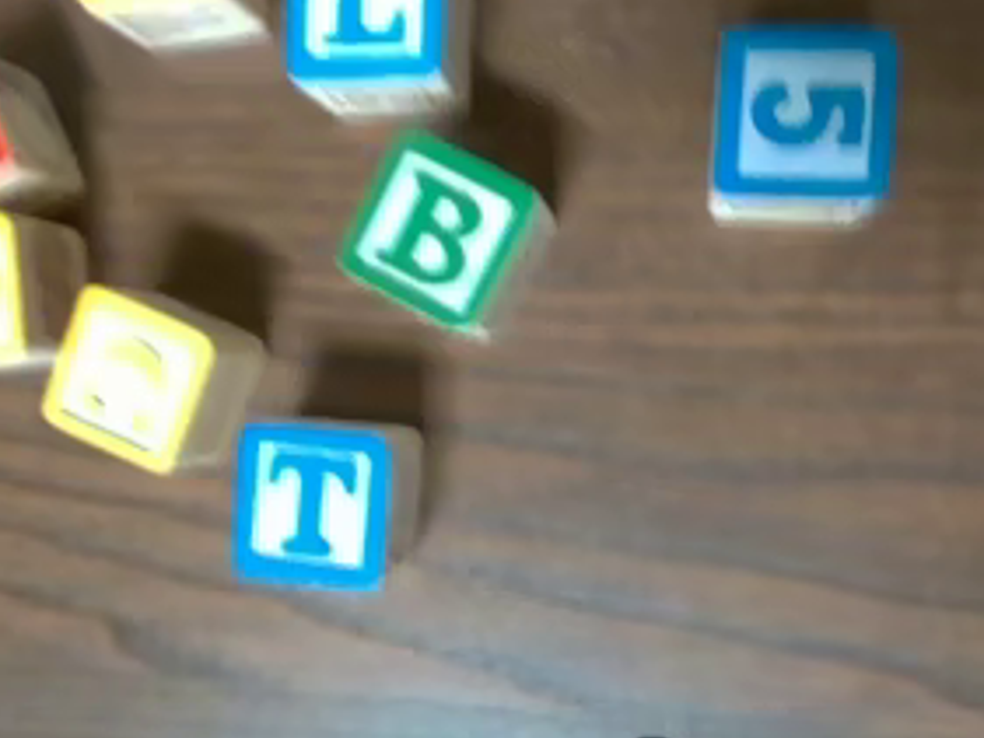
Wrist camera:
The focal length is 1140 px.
[request] Would denying that the blue-rimmed cube at column 379, row 19 is to the left of the blue-bordered cube at column 807, row 75 be a mistake?
[reply] Yes.
[request] In a horizontally flipped copy of this photo, is the blue-bordered cube at column 807, row 75 to the right or left of the blue-rimmed cube at column 379, row 19?
[reply] Left.
